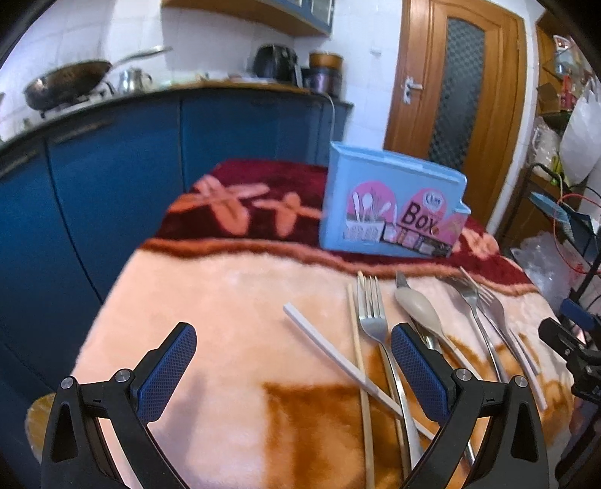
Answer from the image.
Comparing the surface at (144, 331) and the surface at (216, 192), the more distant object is the surface at (216, 192).
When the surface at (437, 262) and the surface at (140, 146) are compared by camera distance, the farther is the surface at (140, 146).
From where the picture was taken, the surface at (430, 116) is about 110.7 centimetres away.
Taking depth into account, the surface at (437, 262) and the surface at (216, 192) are 33.1 centimetres apart.
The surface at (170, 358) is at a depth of 7.6 centimetres.
